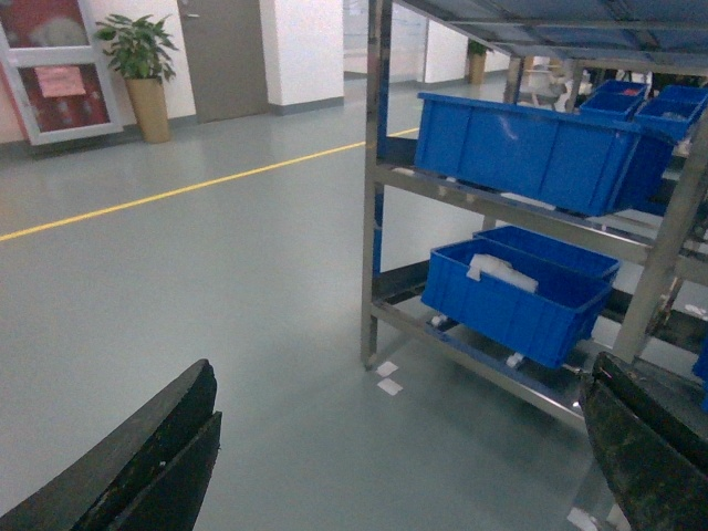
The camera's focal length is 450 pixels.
Need depth of point (508, 291) from the camera.
1133 mm.
Need depth of point (582, 126) from the camera.
828 mm.
Need depth of point (450, 160) from the camera.
1033 mm.
Need depth of point (615, 208) from the camera.
905 mm.
Need depth of point (417, 163) from the camera.
1096 mm.
Need depth of point (375, 349) from the camera.
1465 mm.
